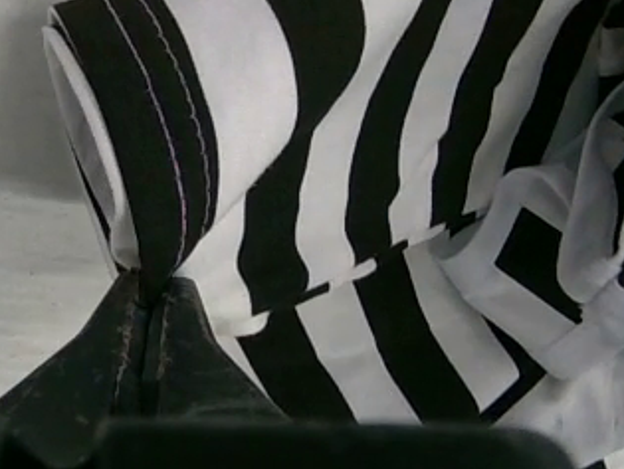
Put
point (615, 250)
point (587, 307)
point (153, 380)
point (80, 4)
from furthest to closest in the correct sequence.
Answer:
point (587, 307) > point (615, 250) > point (80, 4) > point (153, 380)

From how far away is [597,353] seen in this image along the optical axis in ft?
0.830

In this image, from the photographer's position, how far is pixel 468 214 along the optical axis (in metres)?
0.235

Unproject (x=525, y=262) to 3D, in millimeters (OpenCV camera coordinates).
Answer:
(61, 8, 240)

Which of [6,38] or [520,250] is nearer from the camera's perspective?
[6,38]

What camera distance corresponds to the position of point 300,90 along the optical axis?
15.0 cm

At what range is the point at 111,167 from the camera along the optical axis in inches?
5.03

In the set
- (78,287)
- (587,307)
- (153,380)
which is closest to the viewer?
(153,380)

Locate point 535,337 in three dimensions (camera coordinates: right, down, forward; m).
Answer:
(0.067, 0.031, 0.252)

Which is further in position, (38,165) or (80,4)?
(38,165)

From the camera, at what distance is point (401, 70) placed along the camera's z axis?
0.185 m

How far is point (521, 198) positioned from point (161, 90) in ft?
0.439

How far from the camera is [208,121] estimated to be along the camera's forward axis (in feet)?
0.443

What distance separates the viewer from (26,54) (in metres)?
0.153

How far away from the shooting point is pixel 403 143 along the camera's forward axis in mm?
199

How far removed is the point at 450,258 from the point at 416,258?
10mm

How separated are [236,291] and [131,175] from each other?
0.046m

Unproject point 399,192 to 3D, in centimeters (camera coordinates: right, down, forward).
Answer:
(2.2, -1.1, 20.4)

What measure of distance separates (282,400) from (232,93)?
118 millimetres

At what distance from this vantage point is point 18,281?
177 mm

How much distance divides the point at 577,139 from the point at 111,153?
5.89 inches

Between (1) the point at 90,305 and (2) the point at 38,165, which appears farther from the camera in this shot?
(1) the point at 90,305

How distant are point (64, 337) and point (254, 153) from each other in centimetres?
8.2
